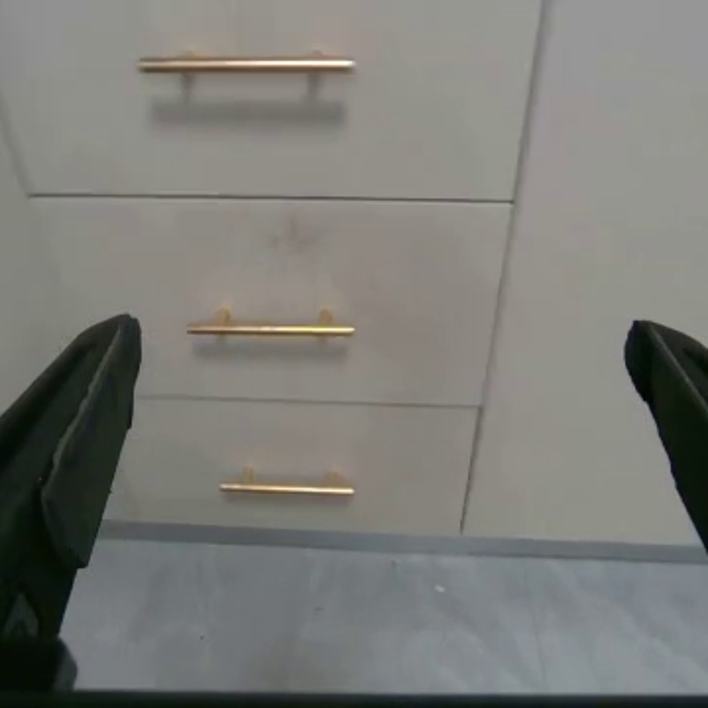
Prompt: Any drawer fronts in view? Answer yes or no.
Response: Yes

